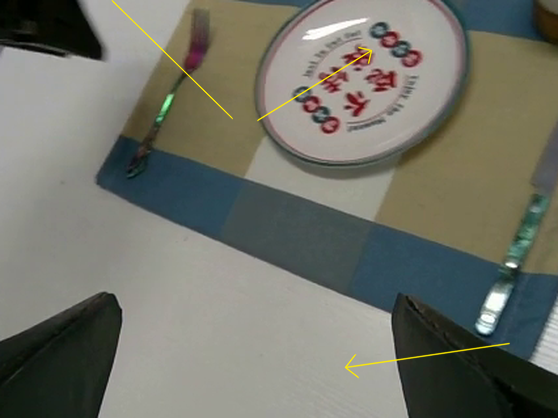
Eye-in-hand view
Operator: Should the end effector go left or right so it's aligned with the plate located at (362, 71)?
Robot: right
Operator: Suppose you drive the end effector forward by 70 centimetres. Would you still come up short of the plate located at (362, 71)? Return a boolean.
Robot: false
